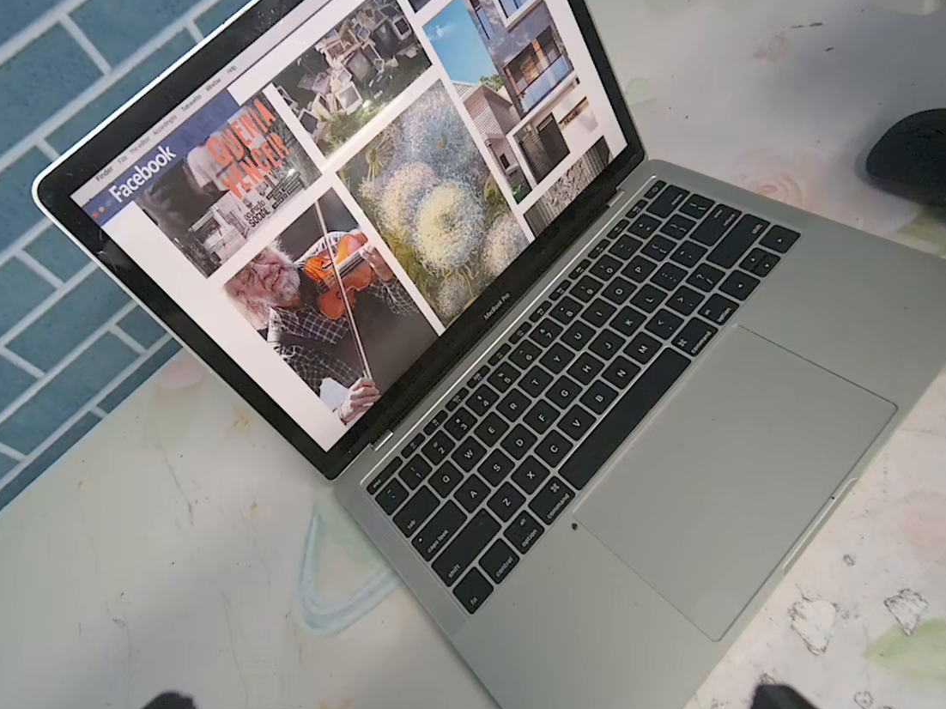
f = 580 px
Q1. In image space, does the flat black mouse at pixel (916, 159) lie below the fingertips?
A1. no

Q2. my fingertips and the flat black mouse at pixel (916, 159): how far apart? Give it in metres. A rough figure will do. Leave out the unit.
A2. 0.37

